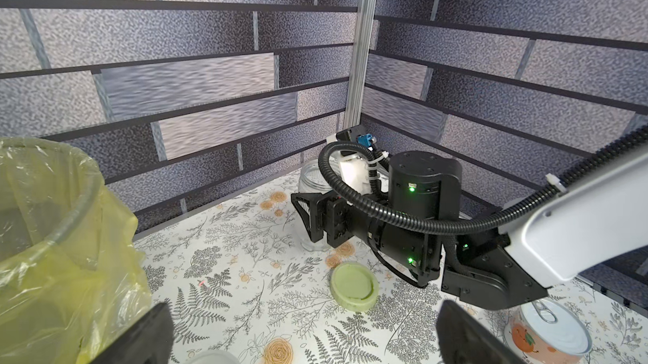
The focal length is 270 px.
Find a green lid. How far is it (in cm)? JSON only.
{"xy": [354, 288], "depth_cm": 44.9}
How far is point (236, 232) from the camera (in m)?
0.552
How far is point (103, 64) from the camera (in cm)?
43.0
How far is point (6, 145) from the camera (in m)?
0.259
